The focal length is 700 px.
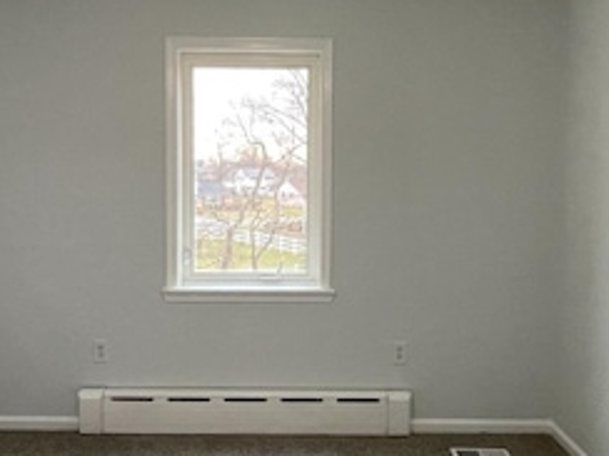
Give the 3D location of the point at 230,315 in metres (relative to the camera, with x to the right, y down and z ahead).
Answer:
(-0.39, 0.47, 3.77)

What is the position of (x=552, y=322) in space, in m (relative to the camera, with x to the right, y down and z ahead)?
(1.33, 0.50, 3.72)

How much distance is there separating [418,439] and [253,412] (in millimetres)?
876

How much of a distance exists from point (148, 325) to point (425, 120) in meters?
1.83

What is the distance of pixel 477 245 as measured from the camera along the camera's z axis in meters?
3.72

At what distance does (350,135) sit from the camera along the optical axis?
12.1ft

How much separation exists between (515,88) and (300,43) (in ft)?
3.80

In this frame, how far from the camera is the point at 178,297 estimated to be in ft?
12.3

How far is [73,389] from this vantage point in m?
3.78

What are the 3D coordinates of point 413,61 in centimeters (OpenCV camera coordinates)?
(57, -88, 367)

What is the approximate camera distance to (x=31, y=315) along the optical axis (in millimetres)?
3755

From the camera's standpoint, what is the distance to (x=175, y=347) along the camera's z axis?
3777 mm

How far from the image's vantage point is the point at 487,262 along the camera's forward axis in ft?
12.2

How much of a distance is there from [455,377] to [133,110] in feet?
7.29

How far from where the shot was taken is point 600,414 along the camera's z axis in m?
3.17

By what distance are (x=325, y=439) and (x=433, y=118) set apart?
1776mm

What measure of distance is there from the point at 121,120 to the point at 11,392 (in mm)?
1567

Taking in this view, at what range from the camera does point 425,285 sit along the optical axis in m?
3.74
